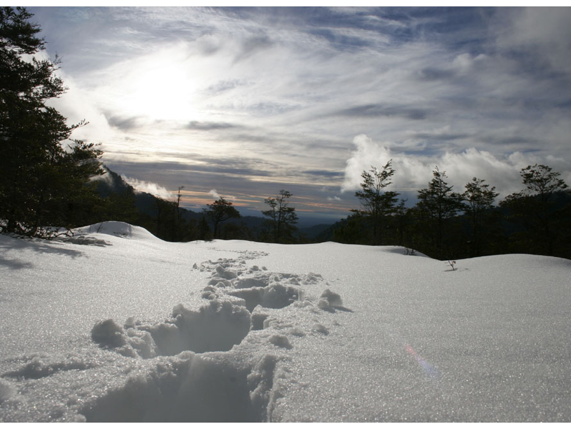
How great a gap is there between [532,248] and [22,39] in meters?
23.5

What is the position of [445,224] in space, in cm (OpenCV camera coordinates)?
(1001, 64, 1913)

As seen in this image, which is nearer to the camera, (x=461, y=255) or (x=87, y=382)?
(x=87, y=382)

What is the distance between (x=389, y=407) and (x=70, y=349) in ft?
4.14

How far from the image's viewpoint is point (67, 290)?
6.64 feet

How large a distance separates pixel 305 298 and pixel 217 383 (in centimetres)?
110

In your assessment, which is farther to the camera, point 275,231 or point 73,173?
point 275,231

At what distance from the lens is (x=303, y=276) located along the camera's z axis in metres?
2.98

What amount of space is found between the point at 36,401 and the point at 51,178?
7510 mm

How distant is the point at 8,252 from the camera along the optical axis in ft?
8.97

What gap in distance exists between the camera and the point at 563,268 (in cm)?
336

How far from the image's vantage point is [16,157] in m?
5.90

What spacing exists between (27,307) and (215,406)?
1.27 metres

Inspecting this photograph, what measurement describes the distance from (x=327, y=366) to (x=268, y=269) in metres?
2.24

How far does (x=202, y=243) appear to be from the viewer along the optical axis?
9.48 m

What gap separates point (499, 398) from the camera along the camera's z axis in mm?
1095

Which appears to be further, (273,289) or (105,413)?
(273,289)

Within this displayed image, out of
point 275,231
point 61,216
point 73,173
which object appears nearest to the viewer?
point 61,216

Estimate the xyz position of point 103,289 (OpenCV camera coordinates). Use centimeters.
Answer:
(-128, 53, 214)

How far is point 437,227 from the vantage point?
62.9ft

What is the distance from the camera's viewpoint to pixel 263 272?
121 inches

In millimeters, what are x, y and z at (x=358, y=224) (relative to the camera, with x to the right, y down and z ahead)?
(4485, 592, 18819)

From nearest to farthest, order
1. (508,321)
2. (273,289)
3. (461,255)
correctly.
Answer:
(508,321)
(273,289)
(461,255)
